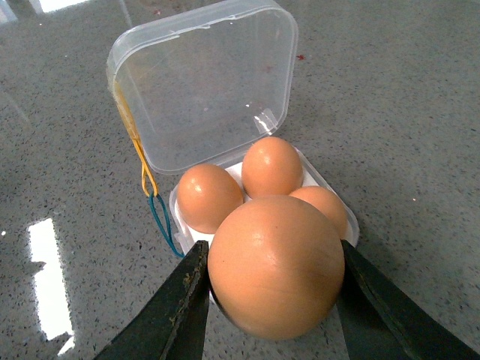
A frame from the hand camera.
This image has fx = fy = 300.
In camera coordinates, the egg seen at (277, 264) has a depth of 8 centimetres.
Width-wise, the egg seen at (277, 264) comes in at 4 centimetres.
